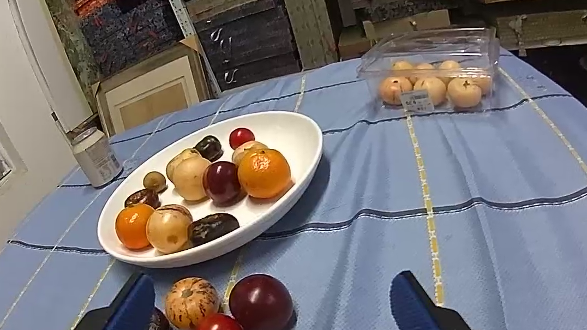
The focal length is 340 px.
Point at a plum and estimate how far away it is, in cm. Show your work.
Position in the image: (262, 304)
Endpoints: (240, 324), (286, 287)
Size in pixels = √((286 − 240)² + (324 − 287)²) = 59 px
True size ≈ 3.6 cm
Depth = focal length × true size ÷ size in pixels = 340 × 3.6 ÷ 59 = 20.7 cm
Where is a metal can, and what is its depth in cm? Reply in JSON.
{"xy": [95, 159], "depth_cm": 49.7}
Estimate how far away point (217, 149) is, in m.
0.422
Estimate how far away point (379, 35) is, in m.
1.160
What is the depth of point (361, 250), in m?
0.233
